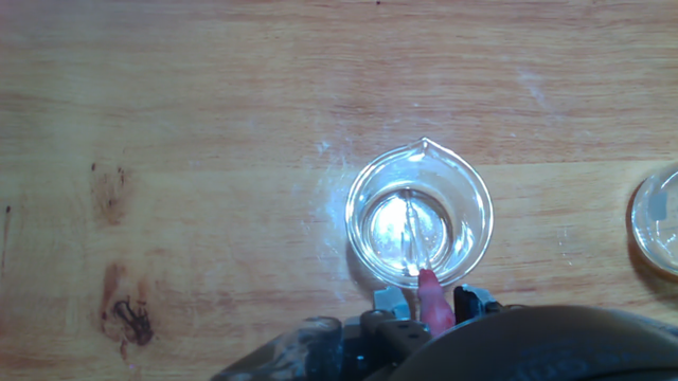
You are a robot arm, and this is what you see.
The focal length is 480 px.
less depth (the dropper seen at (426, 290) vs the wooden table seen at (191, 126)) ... the dropper
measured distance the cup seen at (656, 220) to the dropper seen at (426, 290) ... 16.8 centimeters
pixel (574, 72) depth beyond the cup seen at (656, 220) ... 4.9 centimeters
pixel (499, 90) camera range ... 33.4 centimeters
